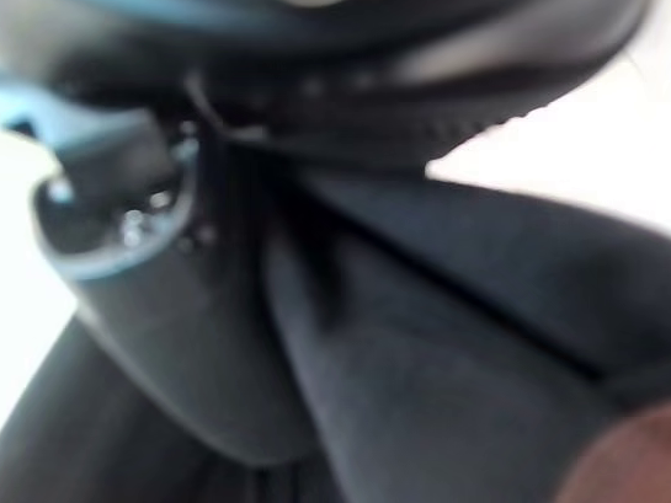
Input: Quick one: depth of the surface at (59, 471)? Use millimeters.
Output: 163 mm
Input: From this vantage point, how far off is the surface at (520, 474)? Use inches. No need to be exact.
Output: 2 in
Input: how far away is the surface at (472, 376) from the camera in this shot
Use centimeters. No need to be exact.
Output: 5 cm
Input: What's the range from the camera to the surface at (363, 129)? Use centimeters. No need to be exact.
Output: 6 cm
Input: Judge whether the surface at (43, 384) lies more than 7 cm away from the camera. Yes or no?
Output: Yes
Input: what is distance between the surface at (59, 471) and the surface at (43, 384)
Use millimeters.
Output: 39 mm
